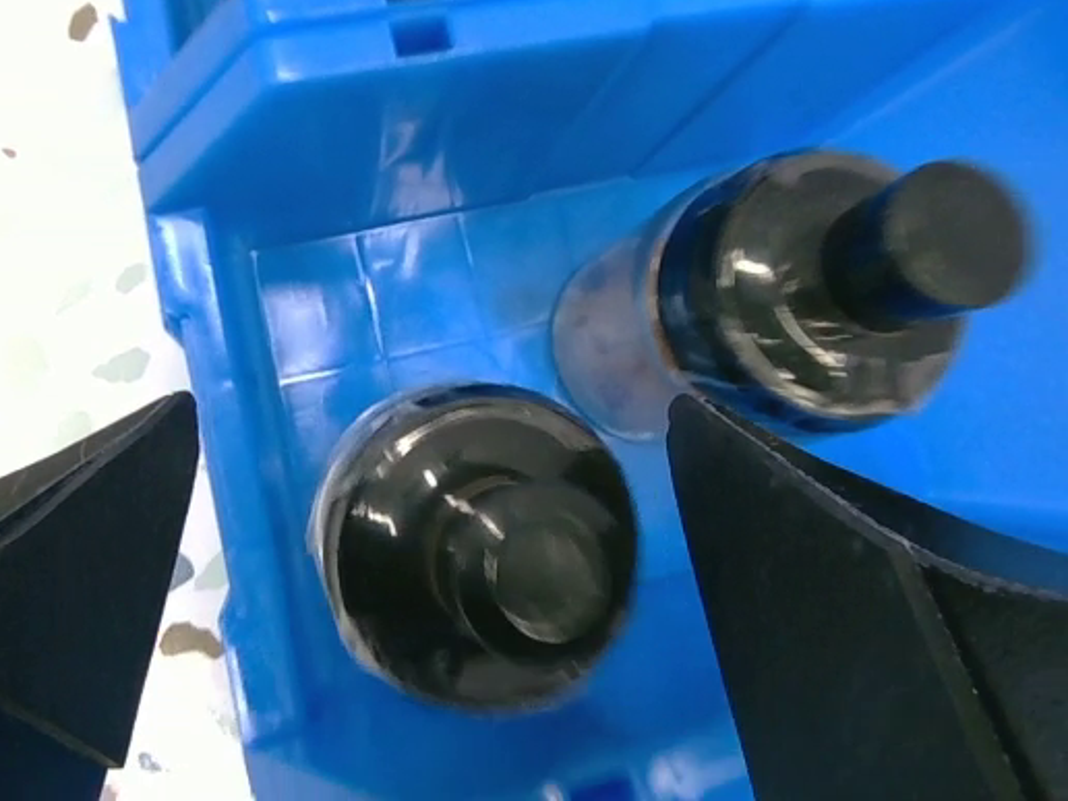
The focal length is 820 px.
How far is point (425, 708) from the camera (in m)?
0.182
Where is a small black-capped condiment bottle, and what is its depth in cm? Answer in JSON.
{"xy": [475, 532], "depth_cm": 11.7}
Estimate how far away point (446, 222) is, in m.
0.264
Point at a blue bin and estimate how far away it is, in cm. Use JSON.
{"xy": [388, 150], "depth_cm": 19.7}
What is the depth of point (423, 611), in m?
0.130
